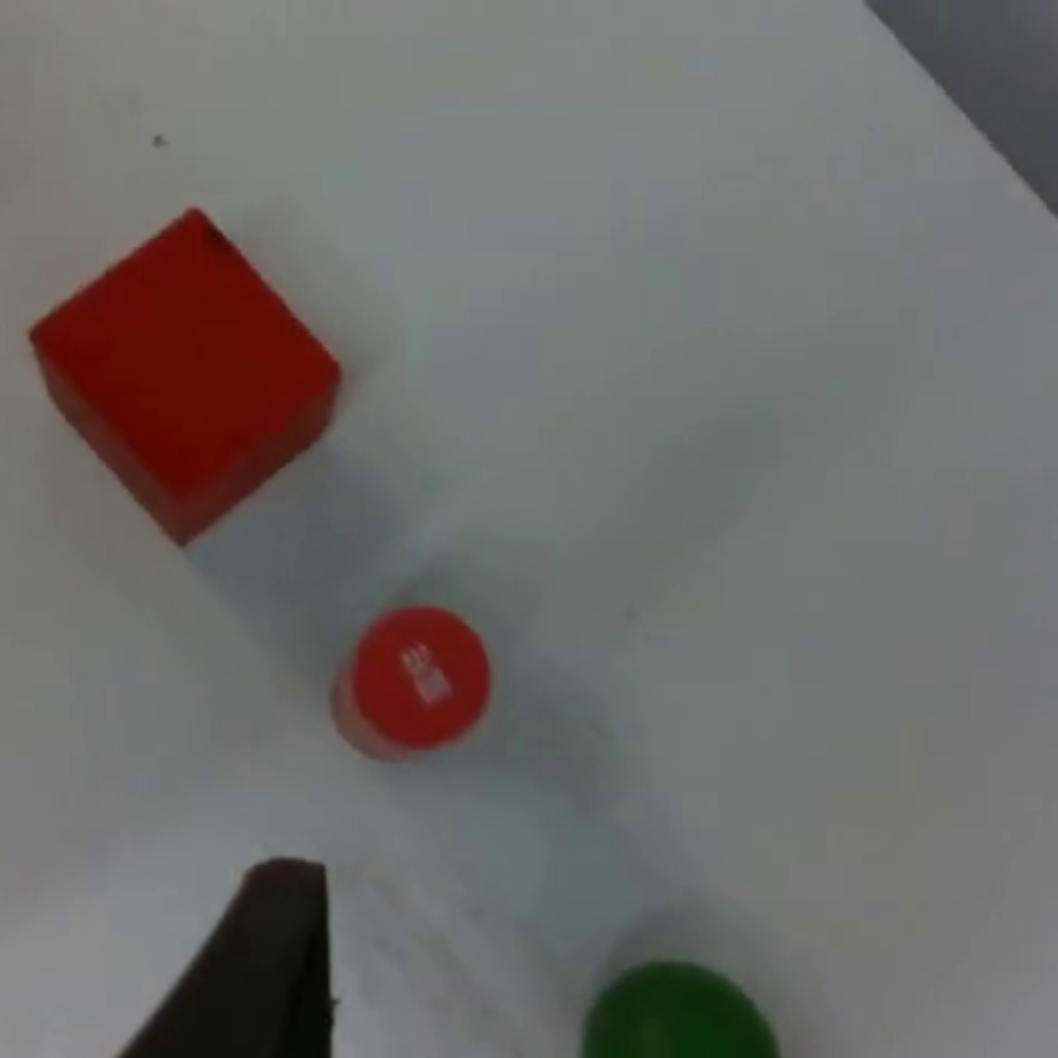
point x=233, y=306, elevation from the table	4.9 cm
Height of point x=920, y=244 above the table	0.0 cm
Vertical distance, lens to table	33.7 cm
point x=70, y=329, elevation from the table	4.9 cm
